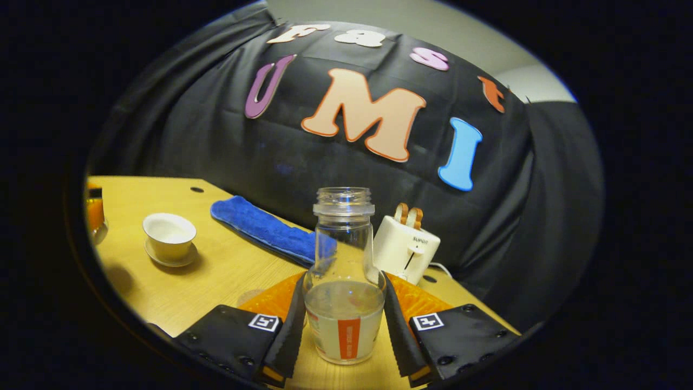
[INFO] d(pixel (357,84), pixel (425,310)) (inches): 29.7
[INFO] Distance (pixel (376,275), pixel (234,202)) (inches): 21.3
[INFO] Distance (pixel (451,117), pixel (289,320)) (inches): 32.1
